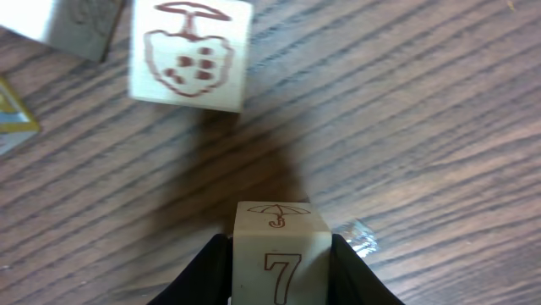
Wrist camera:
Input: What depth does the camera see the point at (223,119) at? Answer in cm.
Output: 10.6
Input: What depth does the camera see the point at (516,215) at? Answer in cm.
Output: 12.2
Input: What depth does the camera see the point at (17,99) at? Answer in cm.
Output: 9.8
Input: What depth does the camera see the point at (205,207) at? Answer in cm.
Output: 11.1
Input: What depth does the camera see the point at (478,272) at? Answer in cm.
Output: 12.5
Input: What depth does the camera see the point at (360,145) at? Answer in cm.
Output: 11.2
